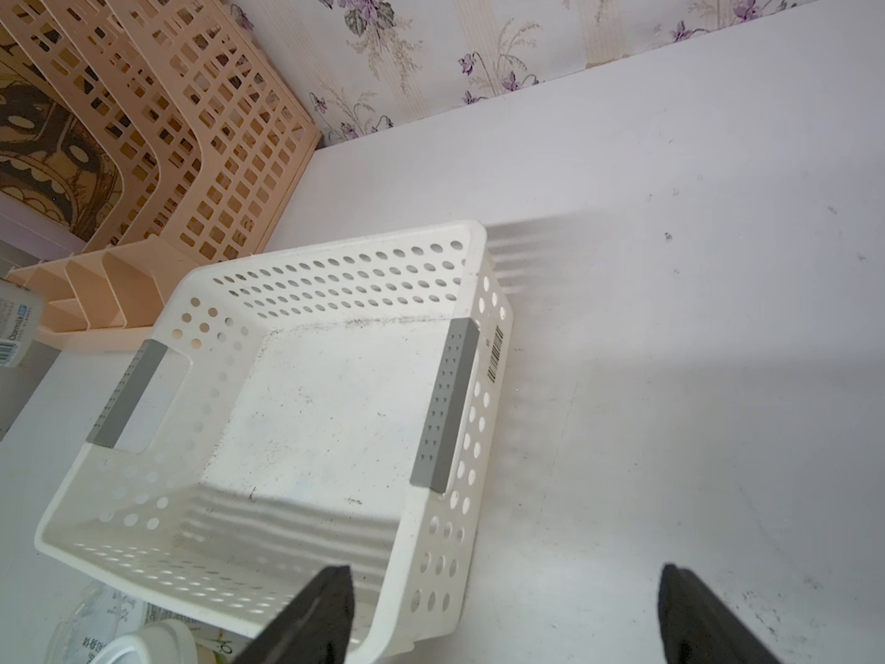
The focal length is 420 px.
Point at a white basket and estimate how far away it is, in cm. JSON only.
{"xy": [315, 342], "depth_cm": 38.3}
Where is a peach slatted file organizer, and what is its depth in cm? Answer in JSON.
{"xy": [70, 77], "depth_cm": 47.1}
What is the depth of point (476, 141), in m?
0.438
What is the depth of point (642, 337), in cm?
26.5
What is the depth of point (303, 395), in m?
0.358
